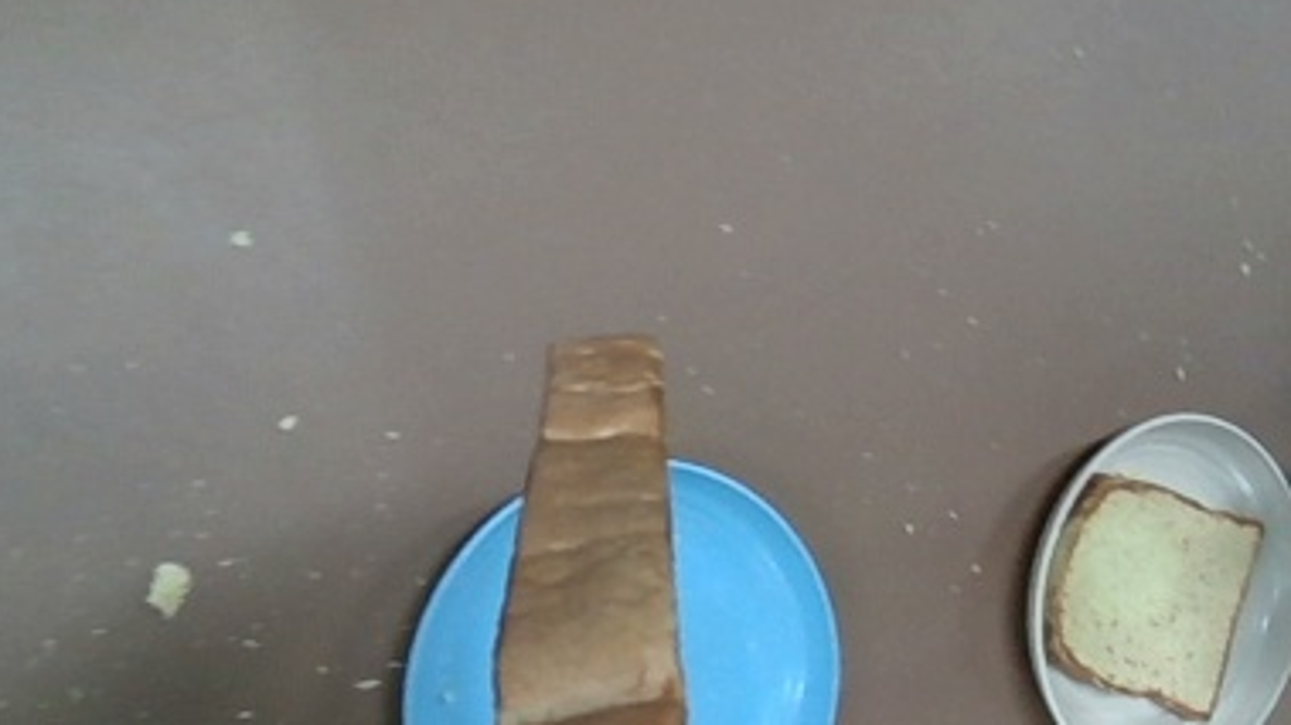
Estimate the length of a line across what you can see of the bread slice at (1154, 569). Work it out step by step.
Physical size ≈ 10.4 cm
Edge pixels: (1120, 689), (1176, 496)
Size in pixels = √((1176 − 1120)² + (689 − 496)²) = 201 px
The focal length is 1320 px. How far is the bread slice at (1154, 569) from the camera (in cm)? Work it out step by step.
Depth = focal length × physical size / size in pixels = 1320 × 10.4 / 201 = 68.3 cm
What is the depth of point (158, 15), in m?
0.466
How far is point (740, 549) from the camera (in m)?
0.585
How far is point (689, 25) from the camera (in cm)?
56.0
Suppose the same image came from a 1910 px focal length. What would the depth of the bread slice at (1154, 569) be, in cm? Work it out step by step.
Depth = focal length × physical size / size in pixels = 1910 × 10.4 / 201 = 98.8 cm
